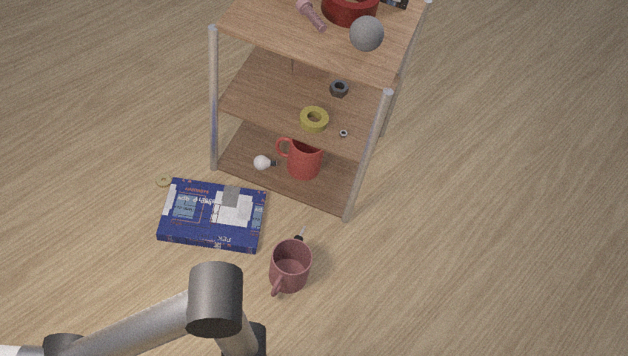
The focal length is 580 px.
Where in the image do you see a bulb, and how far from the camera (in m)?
(263,162), 1.442 m

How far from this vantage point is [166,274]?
4.182ft

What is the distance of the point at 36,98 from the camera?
151.5 cm

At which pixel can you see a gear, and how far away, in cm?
(162, 177), 141.3 cm

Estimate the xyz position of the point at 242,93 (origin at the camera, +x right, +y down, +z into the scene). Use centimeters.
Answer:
(-16.2, -19.1, 131.4)

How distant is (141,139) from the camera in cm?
148.3

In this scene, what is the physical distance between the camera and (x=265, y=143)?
4.994 feet

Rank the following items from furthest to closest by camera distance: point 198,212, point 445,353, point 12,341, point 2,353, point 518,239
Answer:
point 518,239 > point 198,212 > point 445,353 > point 12,341 > point 2,353

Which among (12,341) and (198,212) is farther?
(198,212)

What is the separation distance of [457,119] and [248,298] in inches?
32.23

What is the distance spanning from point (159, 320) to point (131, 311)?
0.398 metres

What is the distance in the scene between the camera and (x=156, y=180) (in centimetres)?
140.6

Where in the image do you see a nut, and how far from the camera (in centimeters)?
(337, 91), 133.1 centimeters

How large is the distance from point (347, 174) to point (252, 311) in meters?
0.444

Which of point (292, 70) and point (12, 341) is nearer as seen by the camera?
point (12, 341)

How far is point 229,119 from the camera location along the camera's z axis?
156.1cm

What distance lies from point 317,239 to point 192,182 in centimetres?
32.8

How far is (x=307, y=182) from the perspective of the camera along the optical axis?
1.467m

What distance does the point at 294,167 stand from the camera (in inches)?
56.68

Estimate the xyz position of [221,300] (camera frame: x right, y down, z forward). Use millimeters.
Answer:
(-129, 171, 809)
